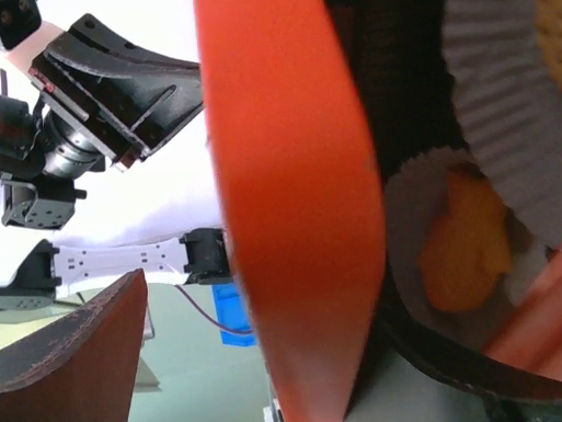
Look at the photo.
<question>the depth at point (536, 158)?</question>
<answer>13.5 cm, roughly.</answer>
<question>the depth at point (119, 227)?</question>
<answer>108.3 cm, roughly.</answer>
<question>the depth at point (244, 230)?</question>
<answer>6.1 cm, roughly.</answer>
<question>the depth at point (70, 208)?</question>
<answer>43.7 cm, roughly.</answer>
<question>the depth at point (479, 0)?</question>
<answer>13.5 cm, roughly.</answer>
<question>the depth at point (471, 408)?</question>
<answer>5.9 cm, roughly.</answer>
